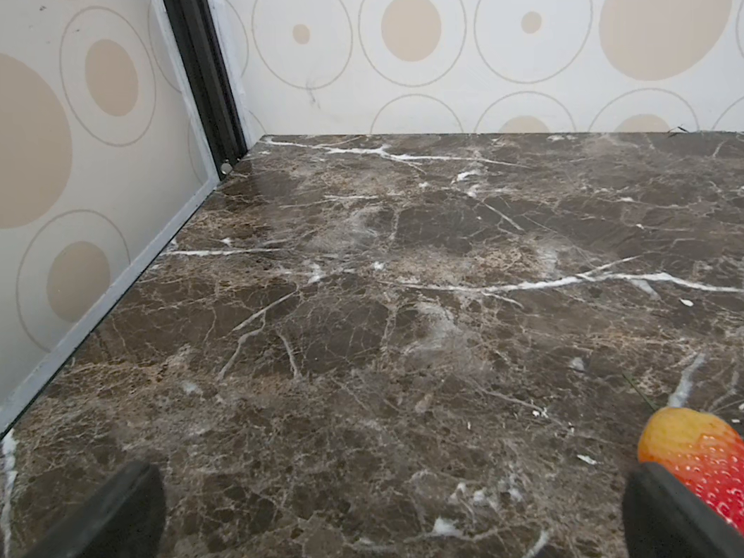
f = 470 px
> gap between jaw tips and the strawberry, in millimetres? Roughly is fine.
146
